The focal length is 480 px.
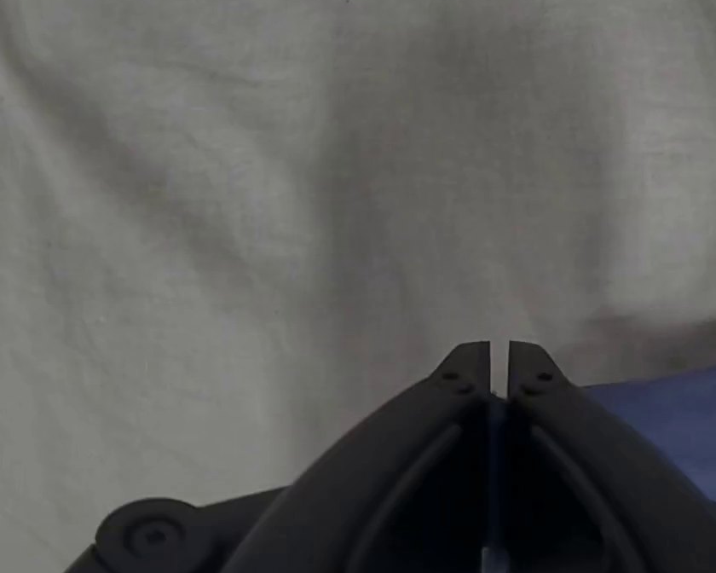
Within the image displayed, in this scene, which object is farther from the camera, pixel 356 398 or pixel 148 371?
pixel 148 371

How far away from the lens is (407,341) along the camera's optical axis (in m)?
0.163

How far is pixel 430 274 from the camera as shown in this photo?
0.163 metres

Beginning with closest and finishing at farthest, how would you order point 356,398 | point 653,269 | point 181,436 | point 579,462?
point 579,462, point 653,269, point 356,398, point 181,436

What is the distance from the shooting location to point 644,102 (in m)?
0.143

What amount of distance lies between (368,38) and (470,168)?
0.073 metres

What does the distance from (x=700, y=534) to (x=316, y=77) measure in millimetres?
191

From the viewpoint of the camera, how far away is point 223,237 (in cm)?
18.9

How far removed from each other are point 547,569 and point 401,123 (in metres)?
0.148

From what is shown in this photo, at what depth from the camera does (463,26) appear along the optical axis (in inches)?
6.63

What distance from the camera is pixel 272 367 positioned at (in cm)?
17.8

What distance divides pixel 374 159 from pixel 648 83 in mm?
107

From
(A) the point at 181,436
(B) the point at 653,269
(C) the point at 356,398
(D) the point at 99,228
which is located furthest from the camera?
(D) the point at 99,228

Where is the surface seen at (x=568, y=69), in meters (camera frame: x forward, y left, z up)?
(0.153, -0.076, 0.079)

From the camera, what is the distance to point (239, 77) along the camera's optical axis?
0.198m

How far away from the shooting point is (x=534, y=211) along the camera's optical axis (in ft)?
0.502

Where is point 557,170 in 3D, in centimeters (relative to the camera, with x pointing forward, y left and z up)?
(15.2, -6.7, 3.8)

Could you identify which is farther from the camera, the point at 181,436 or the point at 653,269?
the point at 181,436

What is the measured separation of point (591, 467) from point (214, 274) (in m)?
0.155

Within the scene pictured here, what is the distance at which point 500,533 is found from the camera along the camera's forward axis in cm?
10.4

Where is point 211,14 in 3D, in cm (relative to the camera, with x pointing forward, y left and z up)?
(21.0, 8.0, 12.5)

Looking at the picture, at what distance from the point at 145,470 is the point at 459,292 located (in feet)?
0.502

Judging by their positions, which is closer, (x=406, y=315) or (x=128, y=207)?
(x=406, y=315)
